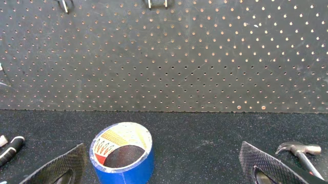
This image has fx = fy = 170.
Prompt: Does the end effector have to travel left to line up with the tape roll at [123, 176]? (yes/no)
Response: Yes.

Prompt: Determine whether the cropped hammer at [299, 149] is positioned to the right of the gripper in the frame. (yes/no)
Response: Yes.

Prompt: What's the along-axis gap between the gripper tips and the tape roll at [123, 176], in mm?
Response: 58 millimetres along the approach axis.

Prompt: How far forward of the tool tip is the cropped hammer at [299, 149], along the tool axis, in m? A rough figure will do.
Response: About 0.12 metres, forward only.

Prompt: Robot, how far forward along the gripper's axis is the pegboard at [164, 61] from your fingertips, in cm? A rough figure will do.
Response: About 25 centimetres along the axis.

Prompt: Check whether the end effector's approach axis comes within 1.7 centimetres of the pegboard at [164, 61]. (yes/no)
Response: No.

